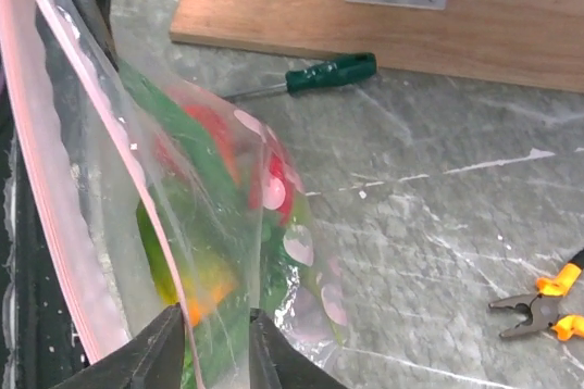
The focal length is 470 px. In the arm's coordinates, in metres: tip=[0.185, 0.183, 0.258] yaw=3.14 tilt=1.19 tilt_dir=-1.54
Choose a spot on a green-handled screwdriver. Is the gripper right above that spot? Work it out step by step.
Green-handled screwdriver: pixel (328, 74)
Spot straight below the gripper: (254, 375)
Offset right in the picture ≈ 0.077 m
Offset up in the picture ≈ 0.277 m
Picture right, in the arm's axes = (cos(yaw), sin(yaw)) = (cos(3.14), sin(3.14)) = (-1.000, 0.002)
Picture up, in the arm's axes = (-sin(yaw), cos(yaw)) = (-0.002, -1.000)
Move = offset right × picture right + offset up × picture up = 0.077 × (-1.000, 0.002) + 0.277 × (-0.002, -1.000) = (-0.078, -0.277) m
Target = tip + move = (0.185, 0.183) + (-0.078, -0.277) = (0.107, -0.094) m
Length of the move = √((-0.078)² + (-0.277)²) = 0.288 m
Lined up (within 0.02 m)? 0.288 ≥ 0.02, so no
